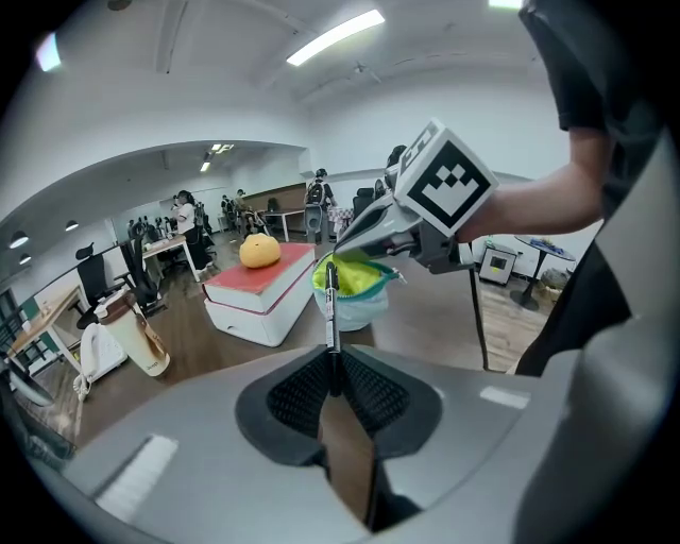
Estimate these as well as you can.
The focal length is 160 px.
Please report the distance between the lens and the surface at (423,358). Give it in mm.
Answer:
Roughly 255 millimeters
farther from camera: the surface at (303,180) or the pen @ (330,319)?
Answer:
The surface at (303,180)
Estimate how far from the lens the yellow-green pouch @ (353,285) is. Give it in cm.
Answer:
Roughly 24.4 centimeters
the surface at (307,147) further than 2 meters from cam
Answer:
Yes
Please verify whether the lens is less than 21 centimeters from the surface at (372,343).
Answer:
No
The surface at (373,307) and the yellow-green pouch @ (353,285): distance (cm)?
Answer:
Roughly 4.8 centimeters
